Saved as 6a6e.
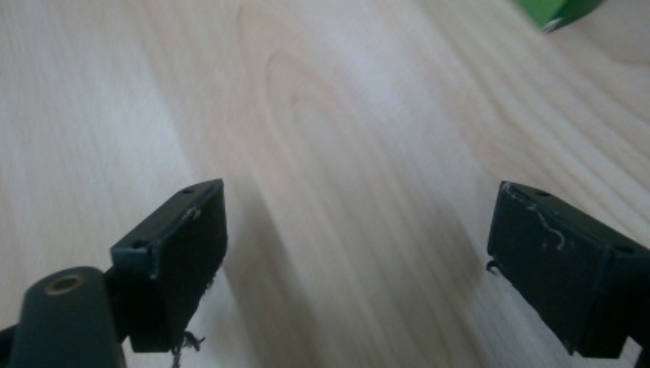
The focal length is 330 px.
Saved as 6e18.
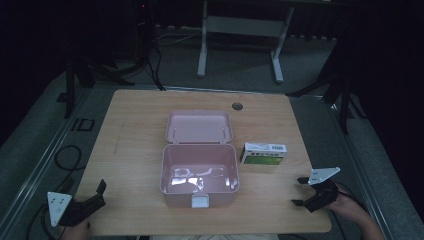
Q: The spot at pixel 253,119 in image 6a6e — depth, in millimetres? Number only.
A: 126
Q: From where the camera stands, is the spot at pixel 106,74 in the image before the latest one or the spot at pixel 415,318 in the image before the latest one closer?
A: spot at pixel 415,318 in the image before the latest one
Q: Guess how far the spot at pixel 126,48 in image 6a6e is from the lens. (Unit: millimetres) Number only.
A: 138
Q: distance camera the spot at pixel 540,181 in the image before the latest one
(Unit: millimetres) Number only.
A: 116
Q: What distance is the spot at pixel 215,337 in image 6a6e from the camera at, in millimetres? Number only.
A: 102
